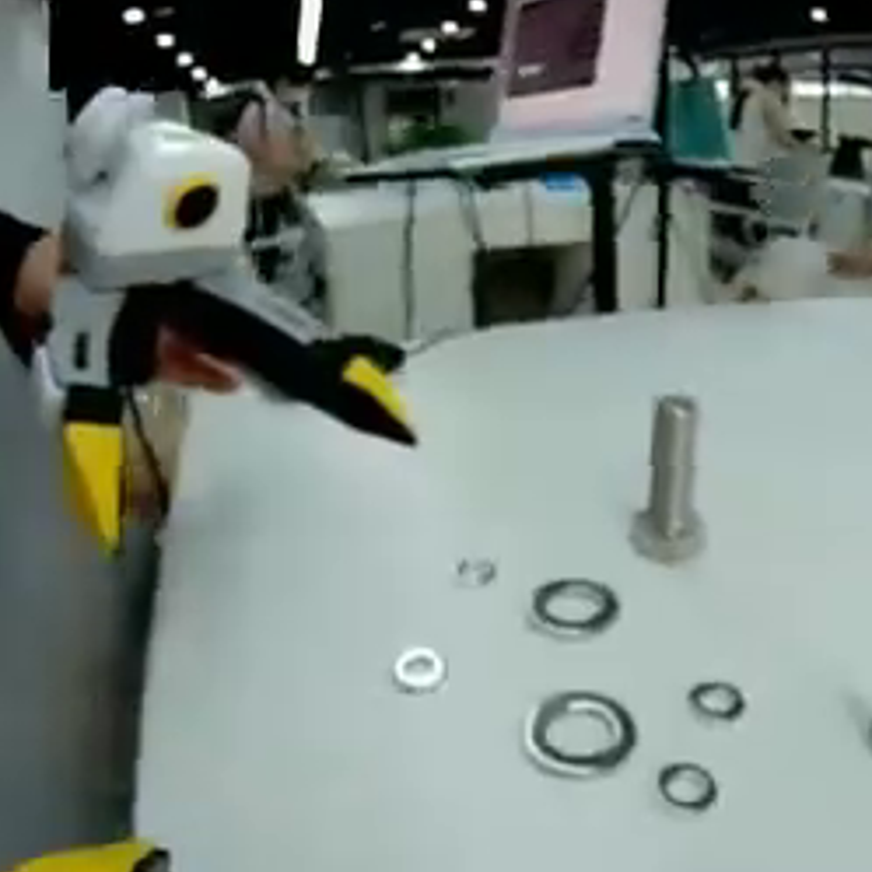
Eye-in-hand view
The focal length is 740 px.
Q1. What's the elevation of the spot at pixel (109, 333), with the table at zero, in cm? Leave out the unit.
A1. 11.7

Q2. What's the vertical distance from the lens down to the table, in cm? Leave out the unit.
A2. 18.7

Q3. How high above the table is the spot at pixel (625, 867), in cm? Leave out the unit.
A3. 0.0

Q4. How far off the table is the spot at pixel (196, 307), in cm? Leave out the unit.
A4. 11.3

